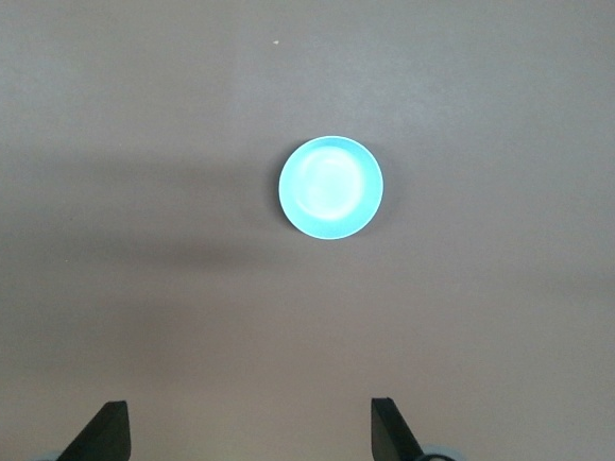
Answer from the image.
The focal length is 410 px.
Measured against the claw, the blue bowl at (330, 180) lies right.
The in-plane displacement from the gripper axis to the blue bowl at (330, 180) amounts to 8.0 centimeters right and 11.4 centimeters up.
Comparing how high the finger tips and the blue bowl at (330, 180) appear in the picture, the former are lower.
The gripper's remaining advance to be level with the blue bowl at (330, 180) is 36.1 centimeters.
